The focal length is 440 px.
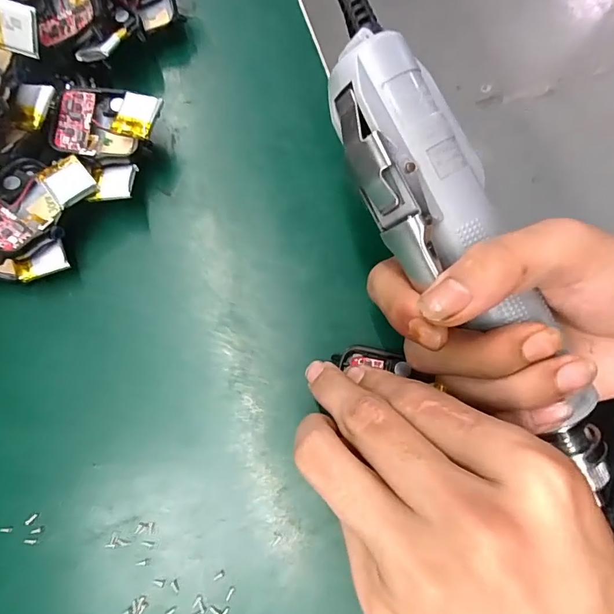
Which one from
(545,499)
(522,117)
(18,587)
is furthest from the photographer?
(522,117)

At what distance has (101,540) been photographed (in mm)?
172

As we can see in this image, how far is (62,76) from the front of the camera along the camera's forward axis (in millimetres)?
219

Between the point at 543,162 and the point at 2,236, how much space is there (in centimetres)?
110.3

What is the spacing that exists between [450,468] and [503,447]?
15 mm

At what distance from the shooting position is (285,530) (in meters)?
0.176

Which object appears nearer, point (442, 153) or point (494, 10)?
point (442, 153)

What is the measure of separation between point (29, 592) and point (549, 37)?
1686mm

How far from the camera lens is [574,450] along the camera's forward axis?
0.168 meters

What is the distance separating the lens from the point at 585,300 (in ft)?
0.499

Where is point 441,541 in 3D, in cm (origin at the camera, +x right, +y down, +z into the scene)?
(3.4, 6.0, 11.1)

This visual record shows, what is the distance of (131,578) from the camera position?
168 mm

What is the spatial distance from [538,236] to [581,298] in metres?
0.031

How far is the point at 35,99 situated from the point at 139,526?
191mm

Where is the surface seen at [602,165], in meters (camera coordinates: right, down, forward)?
(0.654, -0.314, 0.965)

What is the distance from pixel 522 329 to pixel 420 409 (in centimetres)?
4.6

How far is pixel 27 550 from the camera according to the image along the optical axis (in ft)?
0.556

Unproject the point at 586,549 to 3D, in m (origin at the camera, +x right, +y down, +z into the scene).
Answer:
(0.068, 0.059, 0.106)

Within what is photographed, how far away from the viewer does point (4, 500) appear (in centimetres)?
17.4

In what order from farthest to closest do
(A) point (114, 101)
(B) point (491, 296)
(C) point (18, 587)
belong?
(A) point (114, 101), (C) point (18, 587), (B) point (491, 296)

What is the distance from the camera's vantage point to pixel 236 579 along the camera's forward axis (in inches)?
6.68

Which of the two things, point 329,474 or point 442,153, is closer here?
point 329,474
